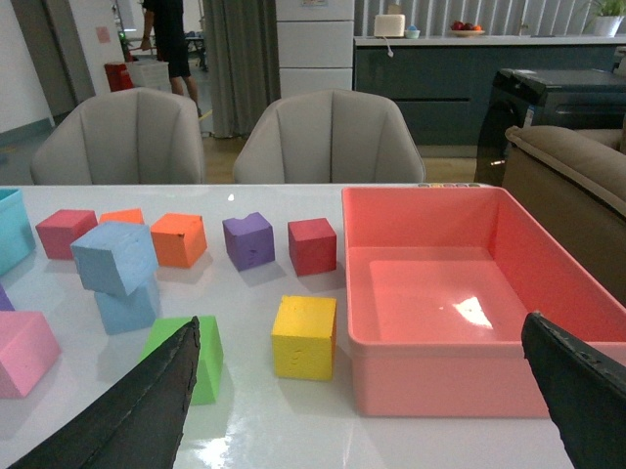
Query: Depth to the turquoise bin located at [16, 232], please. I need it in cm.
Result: 60 centimeters.
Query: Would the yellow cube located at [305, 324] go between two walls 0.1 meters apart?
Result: Yep.
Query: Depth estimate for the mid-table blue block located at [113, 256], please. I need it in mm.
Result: 404 millimeters.
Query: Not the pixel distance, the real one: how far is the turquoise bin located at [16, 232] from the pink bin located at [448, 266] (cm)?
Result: 67 centimeters.
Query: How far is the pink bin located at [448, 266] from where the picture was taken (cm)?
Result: 58 centimeters.
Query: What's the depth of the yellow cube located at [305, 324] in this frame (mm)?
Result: 389 millimeters.
